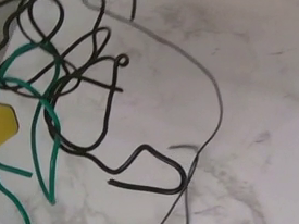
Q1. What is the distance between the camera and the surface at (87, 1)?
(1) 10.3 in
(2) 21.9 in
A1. (2)

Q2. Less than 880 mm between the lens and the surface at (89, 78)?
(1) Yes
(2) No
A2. (1)

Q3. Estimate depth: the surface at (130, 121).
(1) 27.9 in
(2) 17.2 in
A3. (2)

